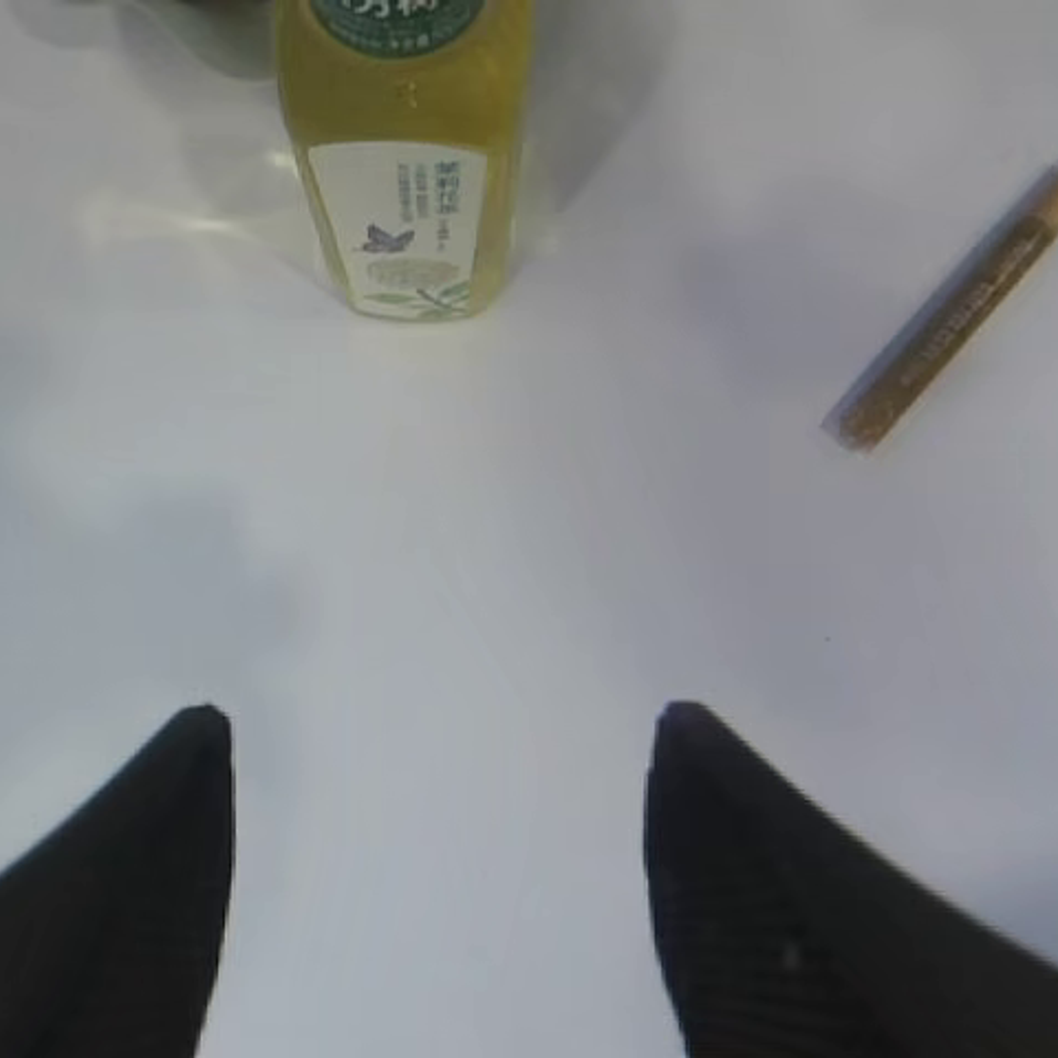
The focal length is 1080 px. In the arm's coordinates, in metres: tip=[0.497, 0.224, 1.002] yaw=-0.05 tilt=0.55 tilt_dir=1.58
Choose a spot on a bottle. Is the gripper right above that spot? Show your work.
Bottle: at (400, 89)
Going straight down, the gripper lands at: (450, 720)
Gap right in the picture ≈ -0.011 m
Gap up in the picture ≈ 0.142 m
Picture right, in the arm's axes = (cos(yaw), sin(yaw)) = (cos(-0.05), sin(-0.05)) = (0.999, -0.050)
Picture up, in the arm's axes = (-sin(yaw), cos(yaw)) = (0.050, 0.999)
Move = gap right * picture right + gap up * picture up = -0.011 * (0.999, -0.050) + 0.142 * (0.050, 0.999) = (-0.004, 0.142) m
Goal = tip + move = (0.497, 0.224) + (-0.004, 0.142) = (0.493, 0.366) m
Length of the move = sqrt((-0.004)^2 + 0.142^2) = 0.142 m
Lined up (within 0.02 m)? 0.142 >= 0.02, so no
